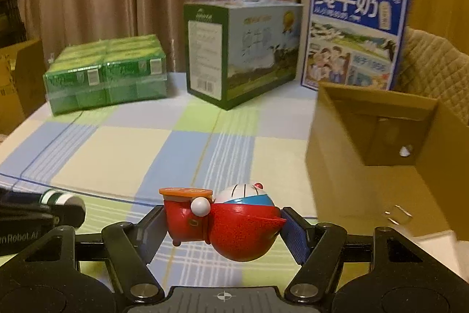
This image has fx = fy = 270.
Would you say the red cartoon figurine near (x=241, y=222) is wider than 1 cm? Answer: Yes.
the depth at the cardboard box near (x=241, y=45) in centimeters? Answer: Roughly 48.3 cm.
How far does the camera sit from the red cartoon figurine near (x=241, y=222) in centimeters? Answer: Roughly 12.0 cm.
